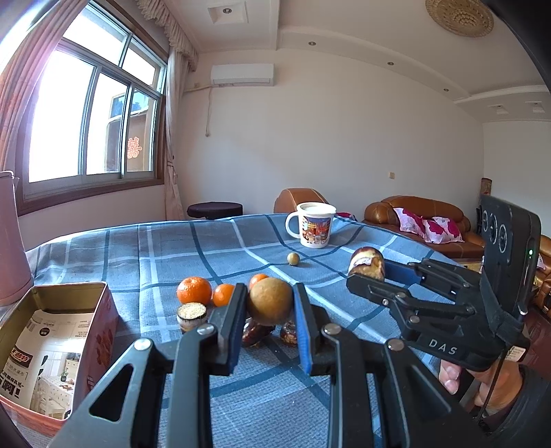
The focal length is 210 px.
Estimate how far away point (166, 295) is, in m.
0.27
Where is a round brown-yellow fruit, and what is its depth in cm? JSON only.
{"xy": [270, 297], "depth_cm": 10.5}
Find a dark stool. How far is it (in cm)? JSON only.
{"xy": [209, 210], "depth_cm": 205.9}
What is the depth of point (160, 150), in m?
2.04
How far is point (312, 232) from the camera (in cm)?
50.2
